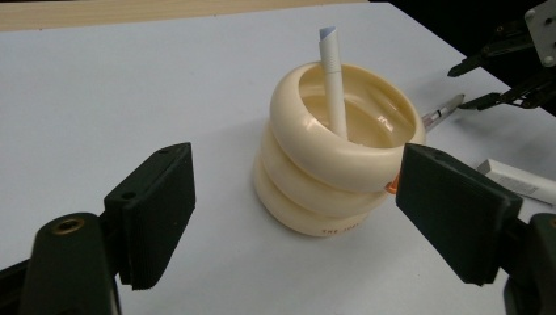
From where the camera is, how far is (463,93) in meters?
0.397

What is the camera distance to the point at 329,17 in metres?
0.475

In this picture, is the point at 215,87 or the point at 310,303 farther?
the point at 215,87

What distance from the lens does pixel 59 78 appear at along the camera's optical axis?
0.261 meters

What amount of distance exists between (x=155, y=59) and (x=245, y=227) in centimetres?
21.4

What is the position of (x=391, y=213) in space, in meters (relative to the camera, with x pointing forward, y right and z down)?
(0.254, 0.101, 0.050)

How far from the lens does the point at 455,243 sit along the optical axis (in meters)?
0.082

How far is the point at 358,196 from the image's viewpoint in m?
0.172

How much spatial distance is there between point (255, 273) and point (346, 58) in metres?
0.324

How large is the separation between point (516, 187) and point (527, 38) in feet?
0.515

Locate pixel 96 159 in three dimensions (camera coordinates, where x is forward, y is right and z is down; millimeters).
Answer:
(219, -141, 1)

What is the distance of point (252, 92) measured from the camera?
310 millimetres

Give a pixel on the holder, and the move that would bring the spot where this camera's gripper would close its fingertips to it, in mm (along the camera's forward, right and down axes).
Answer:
[327, 190], offset (59, 20, 18)

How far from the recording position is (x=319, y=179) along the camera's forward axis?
0.164 meters

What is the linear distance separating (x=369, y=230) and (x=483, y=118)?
0.282 metres

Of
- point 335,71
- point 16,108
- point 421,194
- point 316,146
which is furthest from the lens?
point 16,108

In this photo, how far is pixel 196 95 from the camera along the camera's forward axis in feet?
0.943

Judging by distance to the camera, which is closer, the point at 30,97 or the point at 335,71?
the point at 335,71
